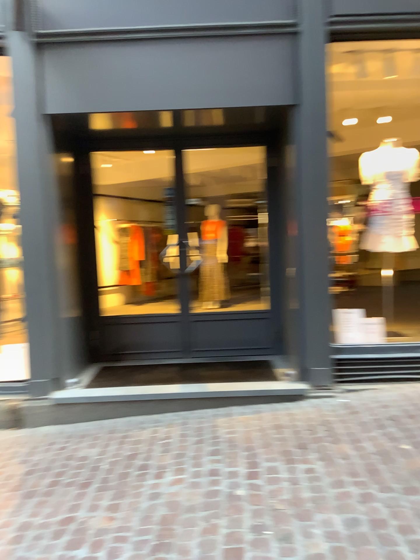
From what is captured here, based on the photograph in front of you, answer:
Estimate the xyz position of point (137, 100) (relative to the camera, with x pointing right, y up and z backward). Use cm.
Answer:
(-56, 136, -364)

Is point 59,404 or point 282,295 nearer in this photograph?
point 59,404

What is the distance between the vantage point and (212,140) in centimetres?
447

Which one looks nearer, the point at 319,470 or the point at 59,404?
the point at 319,470

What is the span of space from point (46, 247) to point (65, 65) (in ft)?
4.73

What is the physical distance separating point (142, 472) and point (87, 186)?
2.90 meters

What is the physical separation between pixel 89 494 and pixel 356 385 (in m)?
2.22

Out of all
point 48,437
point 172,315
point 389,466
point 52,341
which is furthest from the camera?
point 172,315

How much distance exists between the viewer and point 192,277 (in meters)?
4.70

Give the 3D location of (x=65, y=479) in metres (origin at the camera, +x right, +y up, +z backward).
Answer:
(-0.86, -1.23, -2.77)

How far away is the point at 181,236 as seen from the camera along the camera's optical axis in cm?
466

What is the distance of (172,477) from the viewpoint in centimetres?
266

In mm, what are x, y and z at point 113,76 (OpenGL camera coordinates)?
(-751, 1553, -3650)

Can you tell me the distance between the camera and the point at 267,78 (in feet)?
11.9

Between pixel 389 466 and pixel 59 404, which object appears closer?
pixel 389 466

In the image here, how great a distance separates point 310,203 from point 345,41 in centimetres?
135

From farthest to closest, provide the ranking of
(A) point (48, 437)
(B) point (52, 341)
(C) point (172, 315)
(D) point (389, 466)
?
(C) point (172, 315) > (B) point (52, 341) > (A) point (48, 437) > (D) point (389, 466)

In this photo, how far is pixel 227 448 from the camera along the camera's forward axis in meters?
2.96

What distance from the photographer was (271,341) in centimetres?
476

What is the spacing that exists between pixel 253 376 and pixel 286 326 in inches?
34.6

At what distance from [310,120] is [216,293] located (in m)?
1.93

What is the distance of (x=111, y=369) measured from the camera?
4426mm

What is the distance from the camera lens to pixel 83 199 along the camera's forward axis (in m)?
4.60
